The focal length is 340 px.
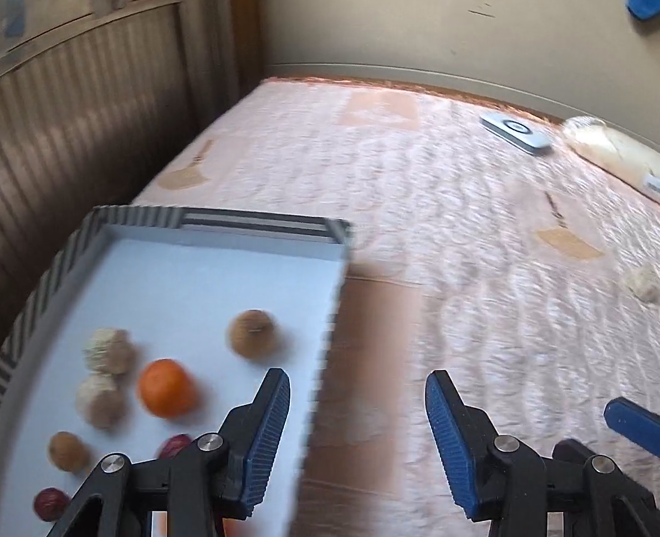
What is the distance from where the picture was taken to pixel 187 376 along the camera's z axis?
160 millimetres

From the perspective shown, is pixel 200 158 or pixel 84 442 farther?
pixel 200 158

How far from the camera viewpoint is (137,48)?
1.186 feet

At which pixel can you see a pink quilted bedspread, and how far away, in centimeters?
(471,245), 24.8 centimeters

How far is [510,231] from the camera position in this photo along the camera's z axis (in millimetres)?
263

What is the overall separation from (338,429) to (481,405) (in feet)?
0.262

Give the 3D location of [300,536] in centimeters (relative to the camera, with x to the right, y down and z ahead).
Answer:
(-1.7, 12.3, 12.3)

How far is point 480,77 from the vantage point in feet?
1.983

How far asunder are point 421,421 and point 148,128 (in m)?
0.530

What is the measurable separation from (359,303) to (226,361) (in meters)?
0.089

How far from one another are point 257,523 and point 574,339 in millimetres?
227

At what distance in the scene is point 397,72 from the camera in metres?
0.641

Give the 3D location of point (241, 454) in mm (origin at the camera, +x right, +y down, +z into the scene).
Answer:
(-22, 44, 72)

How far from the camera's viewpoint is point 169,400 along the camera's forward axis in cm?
14.9

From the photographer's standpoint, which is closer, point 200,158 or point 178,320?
point 178,320

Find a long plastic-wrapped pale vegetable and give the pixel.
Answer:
(637,168)

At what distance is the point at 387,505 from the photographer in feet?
0.431

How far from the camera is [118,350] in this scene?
0.172m

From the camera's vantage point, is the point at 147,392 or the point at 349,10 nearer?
the point at 147,392

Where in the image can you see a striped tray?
(56, 267)

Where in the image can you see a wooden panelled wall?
(56, 146)
